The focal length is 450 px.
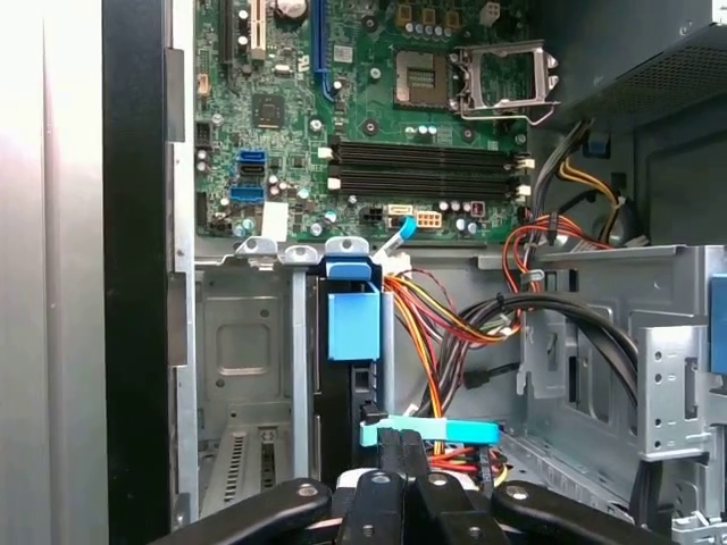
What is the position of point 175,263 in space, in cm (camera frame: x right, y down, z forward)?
(-6.4, -0.5, 15.3)

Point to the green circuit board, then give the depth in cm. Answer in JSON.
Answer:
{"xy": [375, 102], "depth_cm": 32.4}

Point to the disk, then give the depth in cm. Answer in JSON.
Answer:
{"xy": [353, 324], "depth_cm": 17.7}

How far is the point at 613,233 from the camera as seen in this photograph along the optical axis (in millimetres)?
369

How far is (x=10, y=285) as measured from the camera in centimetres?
29.2

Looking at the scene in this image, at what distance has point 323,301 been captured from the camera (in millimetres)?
178

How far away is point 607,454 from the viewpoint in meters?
0.269

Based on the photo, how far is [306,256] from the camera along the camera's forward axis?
0.561ft

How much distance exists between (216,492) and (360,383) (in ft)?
0.338

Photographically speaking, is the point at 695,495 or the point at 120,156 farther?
the point at 695,495

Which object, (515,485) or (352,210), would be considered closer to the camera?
(515,485)

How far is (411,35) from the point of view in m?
0.327

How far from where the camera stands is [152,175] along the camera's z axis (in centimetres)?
14.6

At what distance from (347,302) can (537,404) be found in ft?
0.763

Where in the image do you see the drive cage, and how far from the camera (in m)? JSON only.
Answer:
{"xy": [670, 392], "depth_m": 0.202}

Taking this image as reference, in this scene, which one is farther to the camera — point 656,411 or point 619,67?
point 619,67

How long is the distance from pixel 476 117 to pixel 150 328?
277 mm

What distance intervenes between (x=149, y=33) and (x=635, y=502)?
0.291 m

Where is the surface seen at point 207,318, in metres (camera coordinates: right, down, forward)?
(-0.109, 0.028, 0.314)

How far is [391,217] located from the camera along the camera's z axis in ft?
1.055
